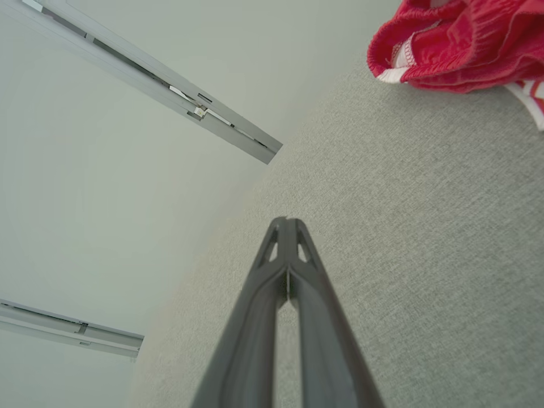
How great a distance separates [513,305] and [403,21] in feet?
0.597

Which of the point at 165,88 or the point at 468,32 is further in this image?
the point at 165,88

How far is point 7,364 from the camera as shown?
27.02 inches

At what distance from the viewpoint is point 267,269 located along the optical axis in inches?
3.12

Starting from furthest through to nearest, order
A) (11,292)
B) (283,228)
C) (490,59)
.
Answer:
(11,292) → (490,59) → (283,228)

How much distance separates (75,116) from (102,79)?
0.077m

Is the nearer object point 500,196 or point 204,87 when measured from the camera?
point 500,196

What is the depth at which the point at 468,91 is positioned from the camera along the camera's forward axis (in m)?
0.170

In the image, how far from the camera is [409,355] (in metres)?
0.145

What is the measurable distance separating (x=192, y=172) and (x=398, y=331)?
474 millimetres

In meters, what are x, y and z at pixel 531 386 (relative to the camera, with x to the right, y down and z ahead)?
(0.101, 0.071, 0.104)

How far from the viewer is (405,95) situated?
22.3 centimetres

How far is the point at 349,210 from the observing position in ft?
0.726

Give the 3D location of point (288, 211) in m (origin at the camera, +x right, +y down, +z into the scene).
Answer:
(0.017, 0.008, 0.300)

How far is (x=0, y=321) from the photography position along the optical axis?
1.997 ft

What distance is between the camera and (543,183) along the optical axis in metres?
0.123

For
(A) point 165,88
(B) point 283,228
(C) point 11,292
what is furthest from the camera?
(C) point 11,292

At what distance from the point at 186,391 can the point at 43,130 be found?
0.456m

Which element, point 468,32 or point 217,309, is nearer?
point 468,32

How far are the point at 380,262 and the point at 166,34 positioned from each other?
0.455m

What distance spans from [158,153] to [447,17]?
0.468m

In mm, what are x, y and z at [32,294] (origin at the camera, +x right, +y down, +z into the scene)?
(-507, 191, 593)

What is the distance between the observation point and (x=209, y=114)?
49.7 cm
